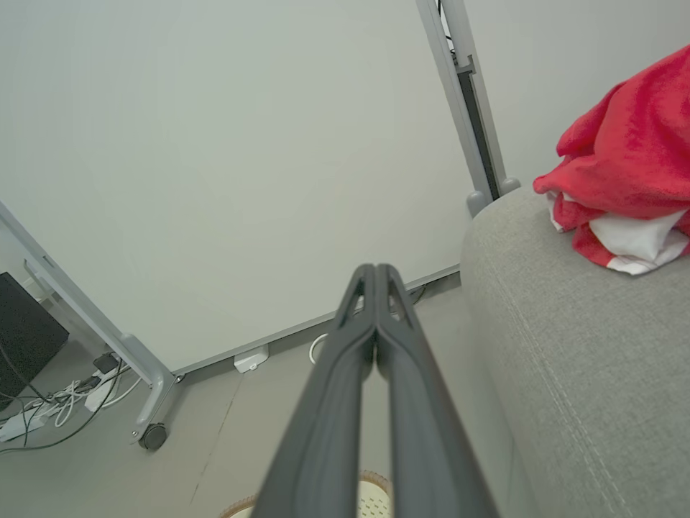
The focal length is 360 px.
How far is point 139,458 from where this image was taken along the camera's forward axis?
36.05 inches

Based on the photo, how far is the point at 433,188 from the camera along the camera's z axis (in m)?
0.741

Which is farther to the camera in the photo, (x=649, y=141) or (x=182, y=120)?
(x=182, y=120)

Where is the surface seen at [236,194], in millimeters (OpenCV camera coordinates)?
(-230, -136, 767)

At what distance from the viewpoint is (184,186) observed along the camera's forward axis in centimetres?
76.4

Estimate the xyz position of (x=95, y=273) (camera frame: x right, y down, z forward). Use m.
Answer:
(-0.595, 0.035, 0.882)

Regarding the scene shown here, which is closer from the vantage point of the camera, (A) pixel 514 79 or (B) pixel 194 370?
(A) pixel 514 79

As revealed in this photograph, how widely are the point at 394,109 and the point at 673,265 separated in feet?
1.795

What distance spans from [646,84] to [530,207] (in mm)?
183

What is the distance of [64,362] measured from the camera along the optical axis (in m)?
1.834

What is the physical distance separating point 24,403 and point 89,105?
1537mm

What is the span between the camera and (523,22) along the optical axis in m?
0.579

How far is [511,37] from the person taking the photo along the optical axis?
0.591 m

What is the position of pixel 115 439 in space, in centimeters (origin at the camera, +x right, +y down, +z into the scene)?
(-64.9, 51.2, 103.2)

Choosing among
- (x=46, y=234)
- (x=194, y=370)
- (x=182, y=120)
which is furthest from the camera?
(x=194, y=370)

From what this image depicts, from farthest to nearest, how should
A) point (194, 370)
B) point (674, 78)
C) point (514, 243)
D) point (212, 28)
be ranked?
1. point (194, 370)
2. point (212, 28)
3. point (514, 243)
4. point (674, 78)

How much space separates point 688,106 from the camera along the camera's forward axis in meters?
0.196

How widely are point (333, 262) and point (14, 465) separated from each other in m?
1.278

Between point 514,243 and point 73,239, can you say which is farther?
point 73,239

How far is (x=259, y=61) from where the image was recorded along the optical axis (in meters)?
0.639

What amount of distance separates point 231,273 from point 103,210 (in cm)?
29.5

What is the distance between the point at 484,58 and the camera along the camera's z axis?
61.3 centimetres

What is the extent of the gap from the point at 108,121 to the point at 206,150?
0.610 feet
